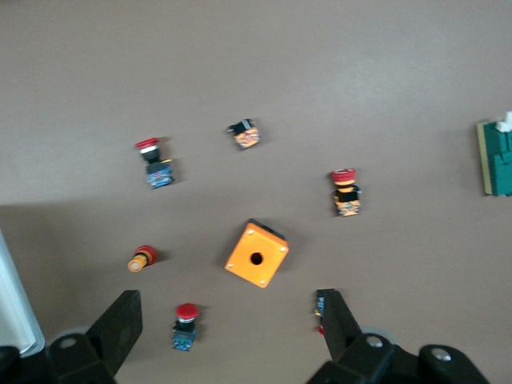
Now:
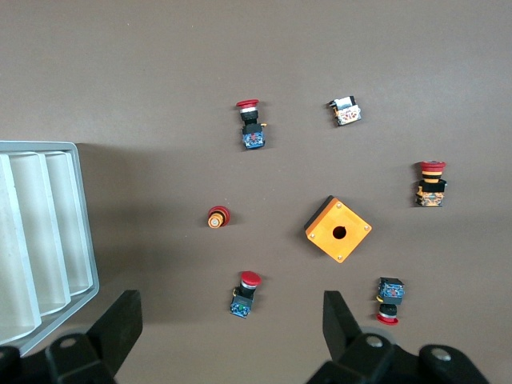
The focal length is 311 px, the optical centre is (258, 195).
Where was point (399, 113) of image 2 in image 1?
[302, 126]
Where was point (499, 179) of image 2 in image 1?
[416, 175]
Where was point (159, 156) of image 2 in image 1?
[74, 206]
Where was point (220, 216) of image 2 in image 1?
[142, 257]
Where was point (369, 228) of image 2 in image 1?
[286, 250]
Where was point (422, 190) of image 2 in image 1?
[338, 201]
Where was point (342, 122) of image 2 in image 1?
[245, 146]
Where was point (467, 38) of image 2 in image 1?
[356, 40]
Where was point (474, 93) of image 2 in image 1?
[373, 93]
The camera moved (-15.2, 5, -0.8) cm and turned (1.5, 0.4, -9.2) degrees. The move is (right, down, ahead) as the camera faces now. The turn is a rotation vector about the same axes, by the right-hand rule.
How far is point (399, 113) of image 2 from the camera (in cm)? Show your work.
In image 1: (302, 126)
Lens distortion: small
Corrected for the turn = (302, 126) rotated by (-1.5, -0.4, 9.2) degrees = (309, 142)
Disparity in x = 309 - 399 = -90 px
Pixels from centre = 309 - 258 = 51 px
Depth = (focal length · move right - pixels from centre · move ahead) / disparity = (311 · (-15.2) - 51 · (-0.8)) / (-90) = (-4727.2 - (-40.8)) / (-90) = -4686.4 / (-90) = 52.1 cm
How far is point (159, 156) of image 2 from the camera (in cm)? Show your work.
In image 1: (74, 206)
Lens distortion: small
Corrected for the turn = (74, 206) rotated by (-1.5, -0.4, 9.2) degrees = (71, 184)
Disparity in x = 71 - 159 = -88 px
Pixels from centre = 71 - 258 = -187 px
Depth = (focal length · move right - pixels from centre · move ahead) / disparity = (311 · (-15.2) - (-187) · (-0.8)) / (-88) = (-4727.2 - 149.6) / (-88) = -4876.8 / (-88) = 55.4 cm
